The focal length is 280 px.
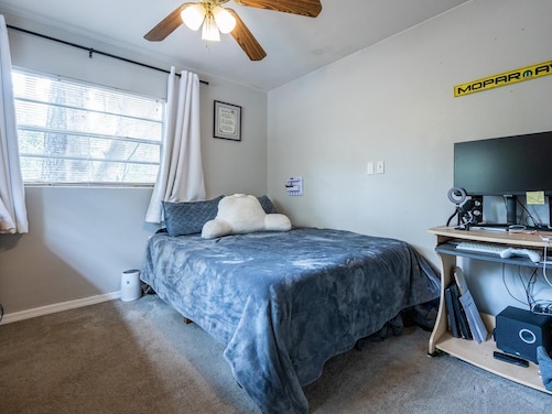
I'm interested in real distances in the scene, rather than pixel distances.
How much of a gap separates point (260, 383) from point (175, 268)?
123 cm

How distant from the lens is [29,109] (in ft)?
8.18

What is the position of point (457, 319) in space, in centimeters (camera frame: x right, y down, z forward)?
(120, 74, 177)

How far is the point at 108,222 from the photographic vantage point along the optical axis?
111 inches

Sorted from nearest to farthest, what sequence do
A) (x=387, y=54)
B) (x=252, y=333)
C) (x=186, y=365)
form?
(x=252, y=333), (x=186, y=365), (x=387, y=54)

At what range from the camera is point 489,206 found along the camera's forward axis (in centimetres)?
191

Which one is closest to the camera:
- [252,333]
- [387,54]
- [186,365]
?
[252,333]

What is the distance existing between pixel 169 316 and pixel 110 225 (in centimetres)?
108

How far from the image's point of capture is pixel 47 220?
256 centimetres

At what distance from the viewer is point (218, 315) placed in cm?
158

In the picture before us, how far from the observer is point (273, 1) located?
5.35 feet

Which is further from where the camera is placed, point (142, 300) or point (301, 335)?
point (142, 300)

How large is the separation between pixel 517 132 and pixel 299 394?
6.80 ft

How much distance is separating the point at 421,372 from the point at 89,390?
1789 mm

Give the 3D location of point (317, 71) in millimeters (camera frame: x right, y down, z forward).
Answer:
(492, -1554, 3157)

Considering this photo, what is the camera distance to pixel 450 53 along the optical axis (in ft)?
6.77

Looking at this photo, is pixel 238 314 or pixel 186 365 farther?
pixel 186 365

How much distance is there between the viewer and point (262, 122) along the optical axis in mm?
3872

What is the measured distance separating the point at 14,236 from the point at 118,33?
6.28 feet

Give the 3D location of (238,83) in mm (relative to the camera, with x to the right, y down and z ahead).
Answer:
(-454, -1575, 3598)

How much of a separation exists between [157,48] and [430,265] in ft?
10.5

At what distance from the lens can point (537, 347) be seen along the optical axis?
1441 mm

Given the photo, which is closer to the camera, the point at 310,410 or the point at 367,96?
the point at 310,410
